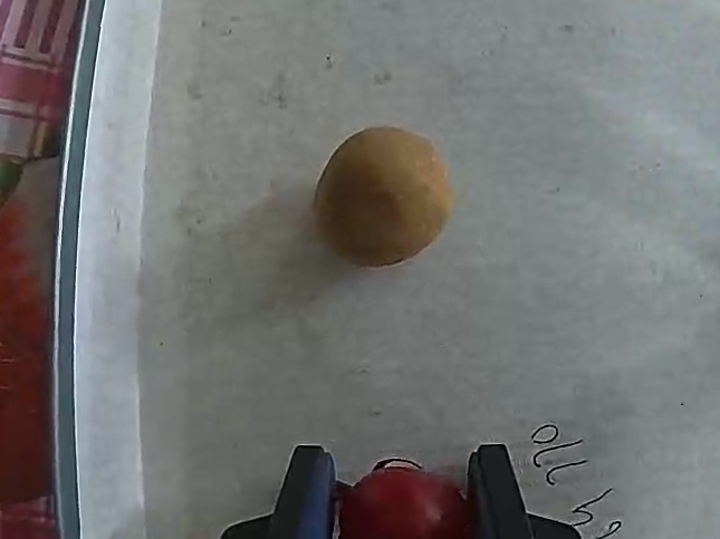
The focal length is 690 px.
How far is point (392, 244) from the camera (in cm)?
12.1
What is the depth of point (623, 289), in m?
0.136
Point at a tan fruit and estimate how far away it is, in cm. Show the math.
Location: (385, 189)
Edge pixels: (351, 262), (415, 134)
Size in pixels = sqrt((415 - 351)^2 + (262 - 134)^2) = 143 px
Physical size: about 2.6 cm
Distance = focal length * physical size / size in pixels = 690 * 2.6 / 143 = 12.5 cm
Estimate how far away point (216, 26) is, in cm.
15.0
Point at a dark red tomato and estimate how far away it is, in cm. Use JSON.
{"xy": [404, 521], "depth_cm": 10.7}
